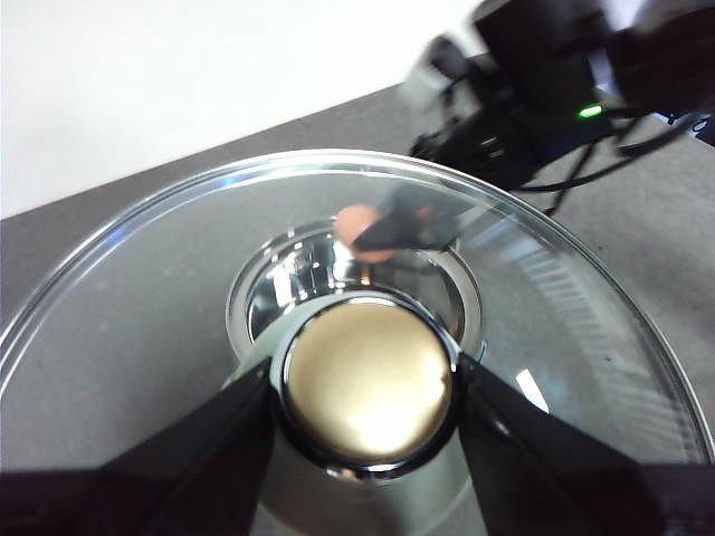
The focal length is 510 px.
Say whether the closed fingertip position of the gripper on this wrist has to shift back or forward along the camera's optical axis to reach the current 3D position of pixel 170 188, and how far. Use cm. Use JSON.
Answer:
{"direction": "forward", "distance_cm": 7.5}

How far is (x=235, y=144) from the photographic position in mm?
871

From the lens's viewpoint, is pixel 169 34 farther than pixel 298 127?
No

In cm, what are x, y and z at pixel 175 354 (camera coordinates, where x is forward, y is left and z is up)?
(57.8, 21.6, -9.8)

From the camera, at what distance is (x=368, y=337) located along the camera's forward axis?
0.113m

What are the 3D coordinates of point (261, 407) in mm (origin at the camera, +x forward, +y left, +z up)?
(109, 22, -30)

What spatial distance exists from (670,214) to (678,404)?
68.8 cm

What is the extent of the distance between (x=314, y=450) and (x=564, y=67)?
25.0 cm

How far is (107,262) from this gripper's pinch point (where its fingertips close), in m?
0.120

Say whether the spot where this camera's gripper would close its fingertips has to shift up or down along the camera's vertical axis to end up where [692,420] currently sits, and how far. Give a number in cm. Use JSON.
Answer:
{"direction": "down", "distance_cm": 2.6}

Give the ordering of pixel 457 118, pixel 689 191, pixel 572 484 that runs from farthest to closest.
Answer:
pixel 689 191 > pixel 457 118 > pixel 572 484

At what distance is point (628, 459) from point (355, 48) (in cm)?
94.5

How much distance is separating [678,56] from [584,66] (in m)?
0.043

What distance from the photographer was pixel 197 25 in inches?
28.58

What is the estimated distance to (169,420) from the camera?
528 mm

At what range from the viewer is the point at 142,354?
22.88 inches

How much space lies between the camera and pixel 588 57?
26.7 centimetres

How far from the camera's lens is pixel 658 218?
2.486 ft

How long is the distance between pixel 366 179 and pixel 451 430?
0.150 metres

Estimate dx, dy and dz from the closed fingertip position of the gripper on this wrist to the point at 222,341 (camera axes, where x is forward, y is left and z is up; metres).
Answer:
(0.455, 0.166, -0.057)

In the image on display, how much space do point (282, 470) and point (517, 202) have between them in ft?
0.495

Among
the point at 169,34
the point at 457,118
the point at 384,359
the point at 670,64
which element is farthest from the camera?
the point at 169,34

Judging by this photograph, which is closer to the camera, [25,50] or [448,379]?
[448,379]

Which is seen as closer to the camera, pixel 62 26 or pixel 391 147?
pixel 62 26

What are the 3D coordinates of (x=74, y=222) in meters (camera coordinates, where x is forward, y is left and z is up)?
(0.728, 0.416, 0.065)

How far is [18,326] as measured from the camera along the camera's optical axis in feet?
0.578

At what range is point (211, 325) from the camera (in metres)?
0.602
